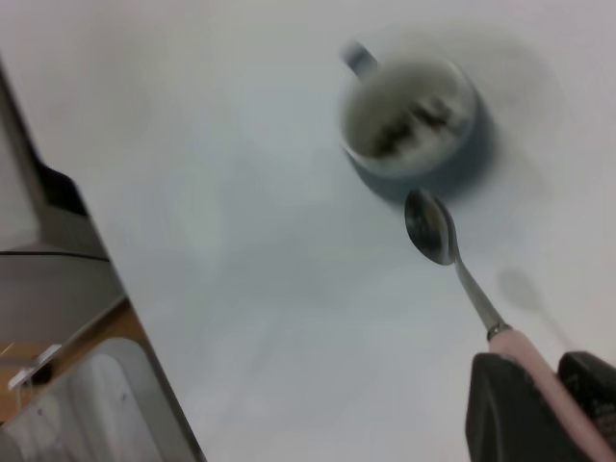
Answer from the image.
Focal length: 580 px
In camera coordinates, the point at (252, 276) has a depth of 0.47 meters.
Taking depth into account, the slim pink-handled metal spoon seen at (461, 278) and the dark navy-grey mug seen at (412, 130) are 0.11 meters apart.
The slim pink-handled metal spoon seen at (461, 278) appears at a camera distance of 0.40 meters.
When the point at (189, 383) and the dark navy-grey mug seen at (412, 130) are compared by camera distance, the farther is the point at (189, 383).
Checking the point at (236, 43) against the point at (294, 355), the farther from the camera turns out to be the point at (236, 43).
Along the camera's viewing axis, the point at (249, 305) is 0.46 meters out.
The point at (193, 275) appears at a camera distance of 0.49 meters.
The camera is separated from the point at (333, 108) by 0.47 meters.
